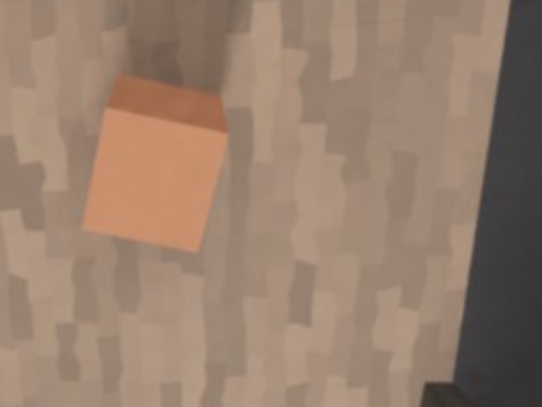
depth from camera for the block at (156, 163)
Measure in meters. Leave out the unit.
0.210
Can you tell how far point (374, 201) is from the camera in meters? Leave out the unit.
0.277
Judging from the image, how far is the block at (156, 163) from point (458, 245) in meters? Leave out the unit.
0.139
